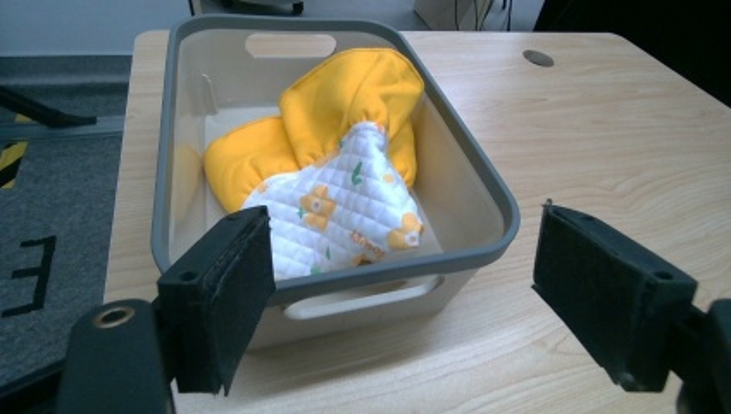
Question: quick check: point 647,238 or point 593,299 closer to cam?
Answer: point 593,299

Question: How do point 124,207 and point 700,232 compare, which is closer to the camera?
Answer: point 124,207

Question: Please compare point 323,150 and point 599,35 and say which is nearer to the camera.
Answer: point 323,150

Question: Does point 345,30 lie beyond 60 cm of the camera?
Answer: No

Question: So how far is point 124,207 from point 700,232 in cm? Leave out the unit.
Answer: 52.1

